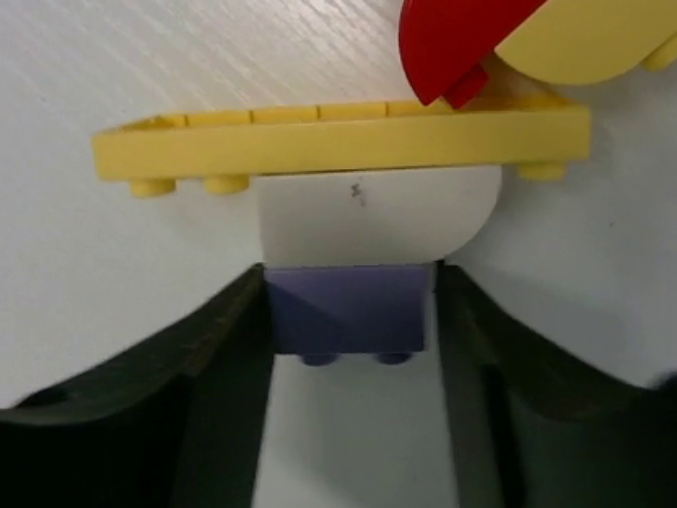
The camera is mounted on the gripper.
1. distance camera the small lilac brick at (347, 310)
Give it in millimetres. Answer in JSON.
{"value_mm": 136}
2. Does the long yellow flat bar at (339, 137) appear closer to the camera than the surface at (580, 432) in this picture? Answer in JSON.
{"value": false}
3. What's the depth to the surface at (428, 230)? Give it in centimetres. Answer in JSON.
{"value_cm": 12.8}
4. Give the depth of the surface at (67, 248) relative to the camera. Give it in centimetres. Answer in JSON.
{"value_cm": 16.9}
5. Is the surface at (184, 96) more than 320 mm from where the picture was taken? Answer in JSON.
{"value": false}
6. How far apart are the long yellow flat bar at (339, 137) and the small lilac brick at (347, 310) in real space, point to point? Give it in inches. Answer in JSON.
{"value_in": 1.5}
